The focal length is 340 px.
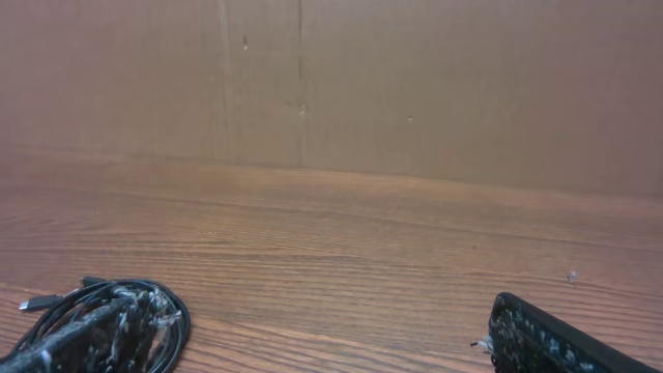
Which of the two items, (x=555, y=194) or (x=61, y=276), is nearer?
(x=61, y=276)

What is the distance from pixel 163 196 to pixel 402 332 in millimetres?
430

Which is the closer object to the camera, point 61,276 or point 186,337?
point 186,337

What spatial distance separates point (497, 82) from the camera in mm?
537

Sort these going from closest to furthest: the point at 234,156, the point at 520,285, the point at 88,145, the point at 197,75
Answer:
the point at 520,285 → the point at 197,75 → the point at 234,156 → the point at 88,145

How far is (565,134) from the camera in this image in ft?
1.802

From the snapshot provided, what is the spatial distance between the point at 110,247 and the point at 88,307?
121 mm

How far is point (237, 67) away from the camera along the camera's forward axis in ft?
1.981

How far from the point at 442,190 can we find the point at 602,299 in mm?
270

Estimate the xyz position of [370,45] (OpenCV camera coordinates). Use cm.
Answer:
(6.8, -22.9, 55.0)

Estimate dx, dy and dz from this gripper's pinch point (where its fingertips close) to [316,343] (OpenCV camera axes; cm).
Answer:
(-1.1, 10.6, 20.2)

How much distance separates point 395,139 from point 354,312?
14.05 inches

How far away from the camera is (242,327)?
31.2cm

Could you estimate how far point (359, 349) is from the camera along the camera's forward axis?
292mm

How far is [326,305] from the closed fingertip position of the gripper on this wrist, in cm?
25.8

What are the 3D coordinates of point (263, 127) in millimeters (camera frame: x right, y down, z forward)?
(-124, -108, 640)

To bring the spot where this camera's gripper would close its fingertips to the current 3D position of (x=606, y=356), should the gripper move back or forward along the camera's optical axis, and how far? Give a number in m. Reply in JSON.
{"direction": "back", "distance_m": 0.035}

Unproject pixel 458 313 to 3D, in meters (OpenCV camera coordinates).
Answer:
(0.127, 0.126, 0.329)

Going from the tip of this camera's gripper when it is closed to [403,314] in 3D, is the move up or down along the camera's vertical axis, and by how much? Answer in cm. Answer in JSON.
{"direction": "down", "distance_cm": 9.2}

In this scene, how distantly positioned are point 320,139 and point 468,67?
277 mm

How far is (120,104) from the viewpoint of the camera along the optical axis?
2.208 feet

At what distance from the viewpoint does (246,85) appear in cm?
61.4

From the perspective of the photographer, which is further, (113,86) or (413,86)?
(113,86)

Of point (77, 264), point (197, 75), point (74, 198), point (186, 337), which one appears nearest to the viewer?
point (186, 337)

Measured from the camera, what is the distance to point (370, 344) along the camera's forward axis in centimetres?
29.6

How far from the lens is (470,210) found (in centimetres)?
51.2

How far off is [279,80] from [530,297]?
0.496 m
